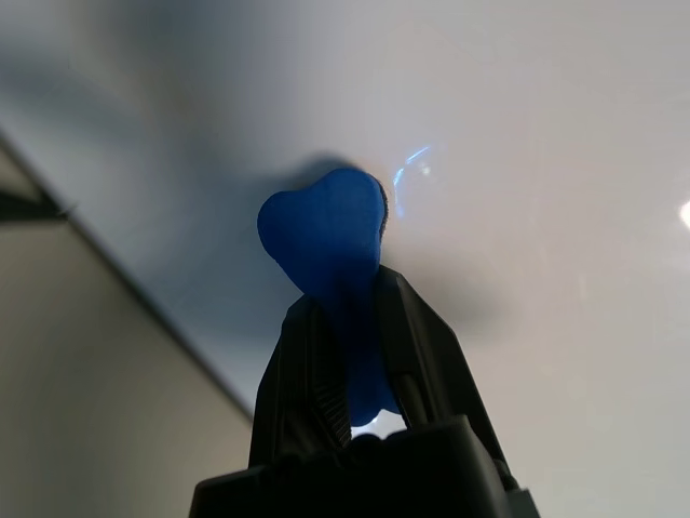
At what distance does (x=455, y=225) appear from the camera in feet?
0.41

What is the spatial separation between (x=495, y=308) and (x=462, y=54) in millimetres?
75

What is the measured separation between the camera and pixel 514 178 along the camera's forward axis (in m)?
0.12

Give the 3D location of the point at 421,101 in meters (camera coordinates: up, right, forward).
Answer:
(0.041, 0.020, 0.112)

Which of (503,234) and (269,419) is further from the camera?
(503,234)

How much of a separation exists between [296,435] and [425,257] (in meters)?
0.07

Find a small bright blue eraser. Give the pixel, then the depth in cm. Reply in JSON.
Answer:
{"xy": [328, 243], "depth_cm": 11.5}

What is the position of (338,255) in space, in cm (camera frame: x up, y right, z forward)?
(0.1, -0.2, 11.5)

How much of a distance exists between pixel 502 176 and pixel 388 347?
0.192 ft

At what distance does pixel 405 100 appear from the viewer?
11.3 centimetres

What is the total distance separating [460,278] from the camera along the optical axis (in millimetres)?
132

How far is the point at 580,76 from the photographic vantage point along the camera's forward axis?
0.10 meters

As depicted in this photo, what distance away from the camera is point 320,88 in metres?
0.12

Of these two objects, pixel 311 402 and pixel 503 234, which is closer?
pixel 311 402

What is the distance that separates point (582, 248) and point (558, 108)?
3.9cm

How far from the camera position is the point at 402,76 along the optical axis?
4.33 inches

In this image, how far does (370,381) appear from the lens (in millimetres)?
124
